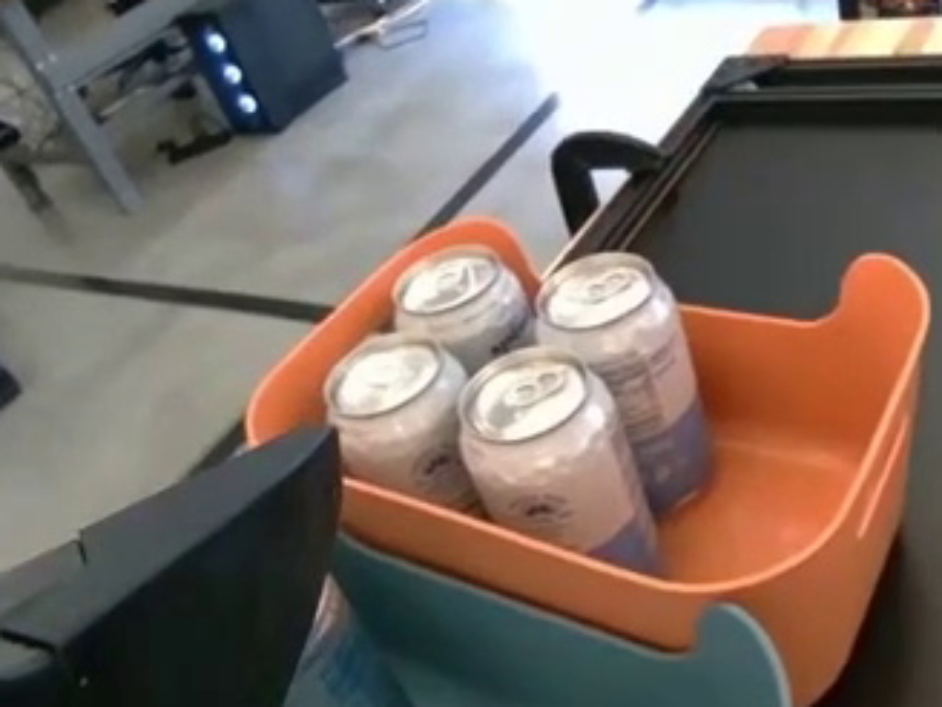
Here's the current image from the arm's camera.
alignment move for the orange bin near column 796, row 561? right 6.2 cm, down 12.1 cm
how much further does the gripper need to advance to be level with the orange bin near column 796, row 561 ~15.9 cm
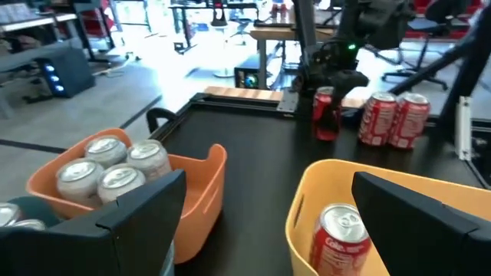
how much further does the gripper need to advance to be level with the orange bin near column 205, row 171 ~34.2 cm
